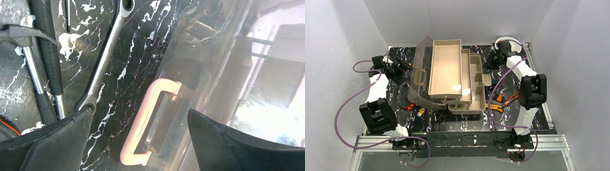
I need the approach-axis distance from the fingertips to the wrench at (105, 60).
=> around 141 mm
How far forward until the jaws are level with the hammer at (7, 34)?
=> around 77 mm
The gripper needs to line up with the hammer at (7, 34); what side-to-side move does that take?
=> left by 142 mm
